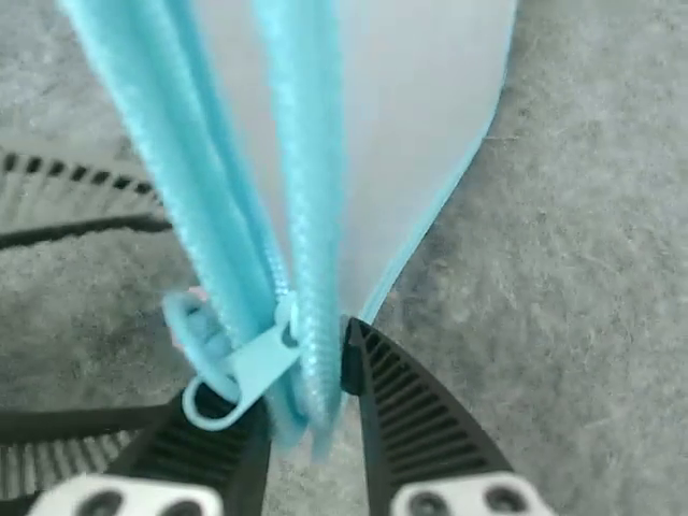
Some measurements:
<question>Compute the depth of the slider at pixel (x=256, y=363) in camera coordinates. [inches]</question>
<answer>Approx. 3.9 in</answer>
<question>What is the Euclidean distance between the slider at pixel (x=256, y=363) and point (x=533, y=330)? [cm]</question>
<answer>Approx. 18.3 cm</answer>
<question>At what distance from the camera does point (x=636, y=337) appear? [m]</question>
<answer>Approx. 0.253 m</answer>
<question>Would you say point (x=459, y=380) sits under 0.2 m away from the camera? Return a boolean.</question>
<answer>False</answer>
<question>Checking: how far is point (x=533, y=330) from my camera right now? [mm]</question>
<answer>Approx. 245 mm</answer>
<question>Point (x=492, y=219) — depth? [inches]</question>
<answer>Approx. 9.7 in</answer>
